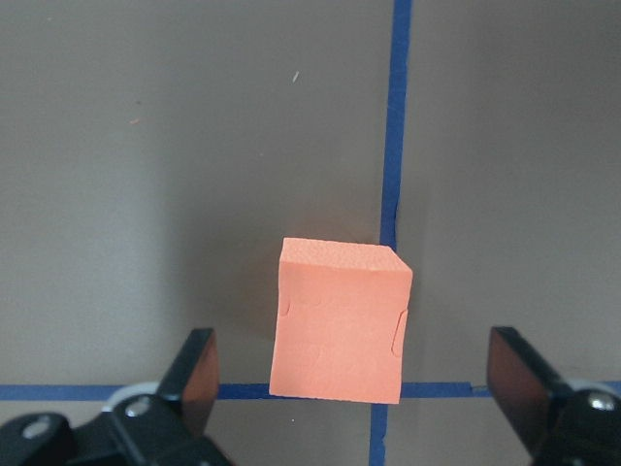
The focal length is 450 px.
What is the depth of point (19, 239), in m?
0.249
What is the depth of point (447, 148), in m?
0.250
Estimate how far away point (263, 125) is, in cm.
24.5
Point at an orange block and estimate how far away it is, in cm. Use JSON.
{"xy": [343, 291], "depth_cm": 19.4}
